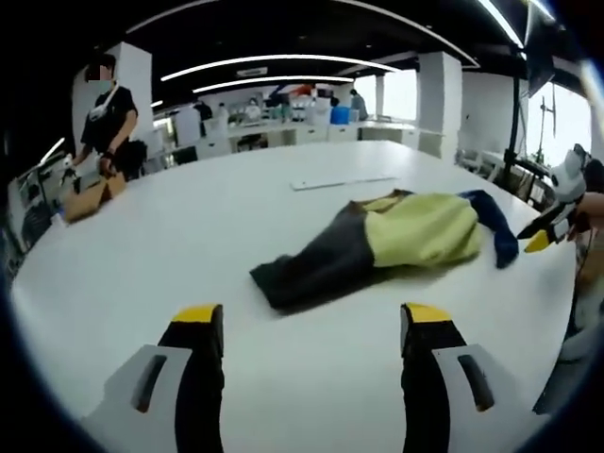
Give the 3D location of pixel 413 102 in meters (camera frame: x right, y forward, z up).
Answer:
(2.525, 3.745, 2.929)

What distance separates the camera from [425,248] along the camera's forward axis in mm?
207

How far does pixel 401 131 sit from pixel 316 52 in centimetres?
317.0

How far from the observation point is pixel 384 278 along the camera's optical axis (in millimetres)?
222

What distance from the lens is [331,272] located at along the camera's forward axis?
206 millimetres

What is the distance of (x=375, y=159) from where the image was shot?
695 millimetres

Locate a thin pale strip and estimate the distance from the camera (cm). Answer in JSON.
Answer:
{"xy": [340, 181], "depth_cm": 49.7}

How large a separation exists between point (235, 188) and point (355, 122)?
3.040m

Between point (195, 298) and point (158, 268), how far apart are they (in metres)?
0.115

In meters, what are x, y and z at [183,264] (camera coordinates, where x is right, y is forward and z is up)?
(-0.193, 0.258, -0.064)

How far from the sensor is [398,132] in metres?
2.564

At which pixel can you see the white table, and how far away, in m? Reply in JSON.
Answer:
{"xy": [189, 245], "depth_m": 0.302}

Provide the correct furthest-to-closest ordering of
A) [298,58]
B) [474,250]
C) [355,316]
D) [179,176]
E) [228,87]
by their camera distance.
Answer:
[228,87] > [298,58] > [179,176] > [474,250] > [355,316]

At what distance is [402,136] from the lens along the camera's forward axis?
100.08 inches

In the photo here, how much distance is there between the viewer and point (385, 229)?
25.3cm

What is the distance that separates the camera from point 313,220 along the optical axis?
34.9cm

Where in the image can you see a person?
[109, 113]

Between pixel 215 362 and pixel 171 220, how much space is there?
433 millimetres

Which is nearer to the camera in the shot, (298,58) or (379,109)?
(298,58)

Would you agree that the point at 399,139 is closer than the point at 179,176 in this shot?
No
